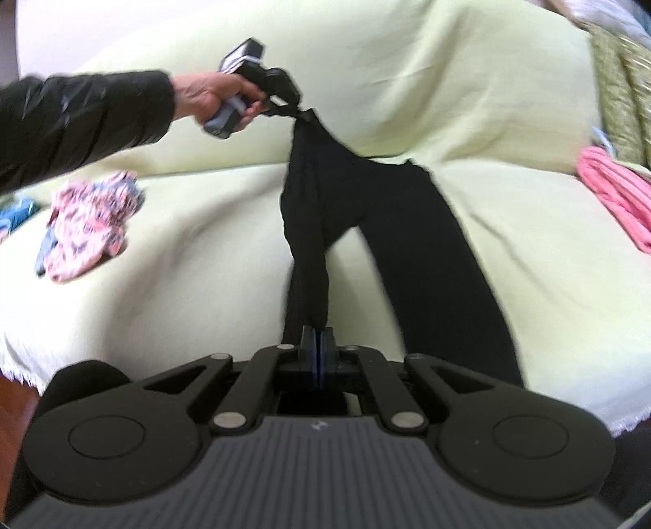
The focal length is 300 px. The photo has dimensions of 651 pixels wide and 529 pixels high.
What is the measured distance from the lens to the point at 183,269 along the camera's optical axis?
383 mm

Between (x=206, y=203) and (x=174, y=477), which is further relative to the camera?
(x=206, y=203)

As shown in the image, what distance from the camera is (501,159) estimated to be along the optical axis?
0.597 m

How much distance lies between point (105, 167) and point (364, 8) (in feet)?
2.873

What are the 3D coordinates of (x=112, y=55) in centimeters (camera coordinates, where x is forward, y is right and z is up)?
(56.9, -59.5, 59.6)

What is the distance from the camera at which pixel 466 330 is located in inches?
10.65

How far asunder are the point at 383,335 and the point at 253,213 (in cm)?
31.5

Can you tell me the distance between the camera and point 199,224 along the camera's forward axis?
0.482 metres

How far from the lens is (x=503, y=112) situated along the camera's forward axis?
1.759ft

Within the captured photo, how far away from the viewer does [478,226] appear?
1.418 feet

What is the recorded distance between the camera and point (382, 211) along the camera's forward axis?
453mm

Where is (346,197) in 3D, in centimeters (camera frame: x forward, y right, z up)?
(49.4, 4.6, 10.4)

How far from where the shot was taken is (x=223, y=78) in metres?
0.366

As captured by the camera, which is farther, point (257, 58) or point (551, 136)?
point (551, 136)

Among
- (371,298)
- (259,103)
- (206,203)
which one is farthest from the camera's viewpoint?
(206,203)

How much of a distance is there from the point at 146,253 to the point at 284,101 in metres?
0.344

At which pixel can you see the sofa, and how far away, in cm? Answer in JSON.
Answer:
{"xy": [467, 81], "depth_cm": 53.7}

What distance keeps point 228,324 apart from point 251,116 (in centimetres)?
31.6
